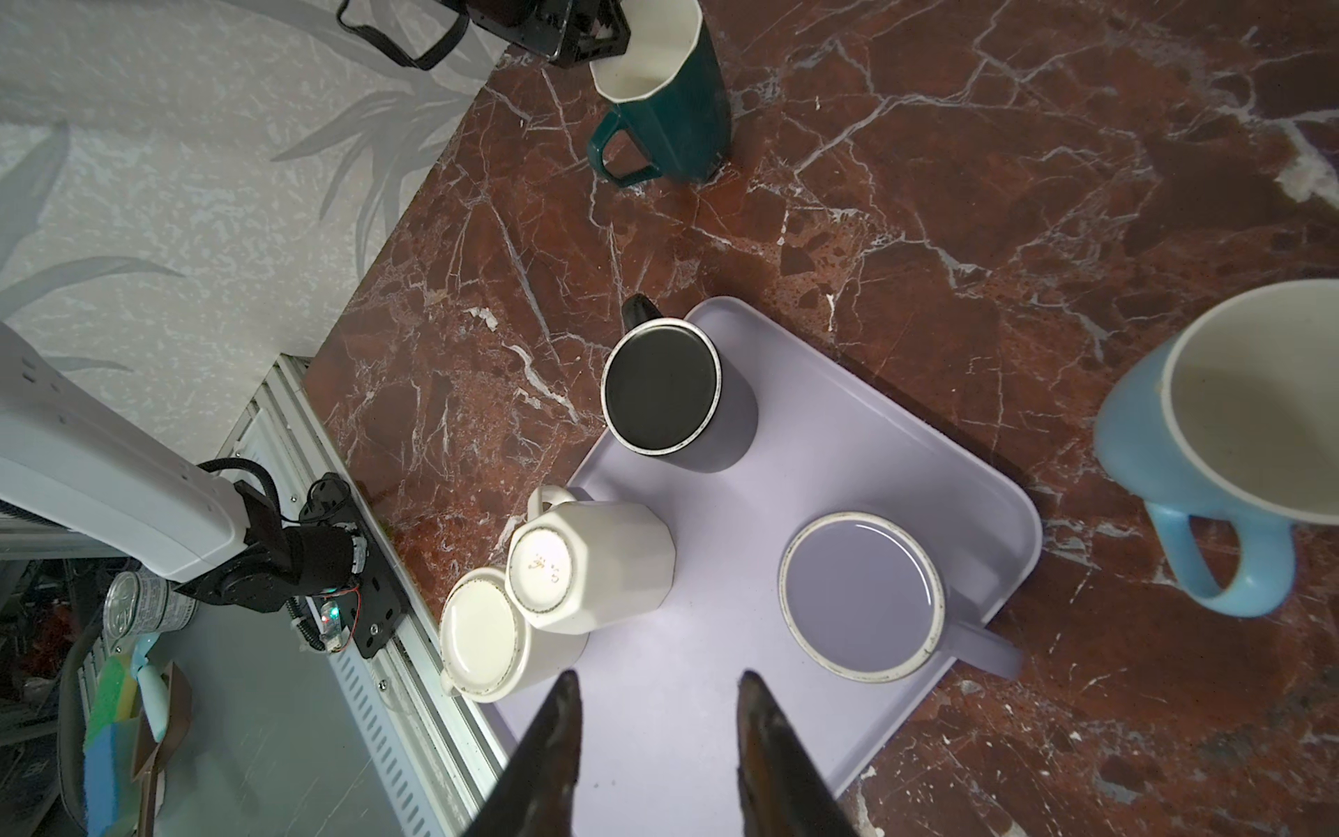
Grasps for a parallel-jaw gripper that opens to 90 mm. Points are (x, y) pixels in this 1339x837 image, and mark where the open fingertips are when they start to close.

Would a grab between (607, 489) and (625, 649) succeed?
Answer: No

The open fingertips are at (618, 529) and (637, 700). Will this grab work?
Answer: No

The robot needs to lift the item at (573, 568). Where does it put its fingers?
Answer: [[579, 492], [587, 651]]

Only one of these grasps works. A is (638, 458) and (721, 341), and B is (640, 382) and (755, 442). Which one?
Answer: A

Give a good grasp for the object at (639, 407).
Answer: [[642, 461], [716, 338]]

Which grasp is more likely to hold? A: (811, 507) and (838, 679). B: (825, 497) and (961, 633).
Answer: A

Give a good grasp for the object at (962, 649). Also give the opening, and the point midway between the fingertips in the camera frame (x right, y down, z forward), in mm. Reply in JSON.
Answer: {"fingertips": [[884, 497], [902, 688]], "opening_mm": 90, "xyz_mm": [127, 83, 248]}

